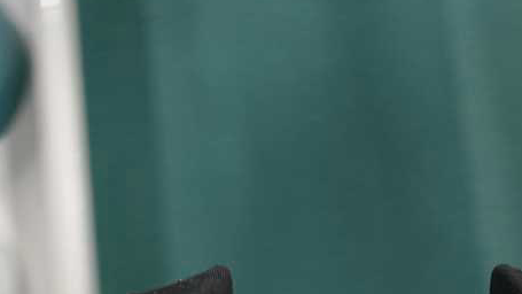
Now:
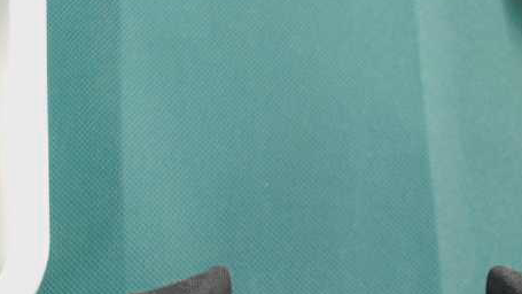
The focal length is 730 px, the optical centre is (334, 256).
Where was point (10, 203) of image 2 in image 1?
out of view
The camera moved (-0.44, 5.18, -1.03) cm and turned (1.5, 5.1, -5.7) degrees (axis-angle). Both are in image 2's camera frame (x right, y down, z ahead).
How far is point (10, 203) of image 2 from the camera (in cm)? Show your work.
Match in image 1: out of view, so can't triangulate
Depth by eye ≈ 20.5 cm
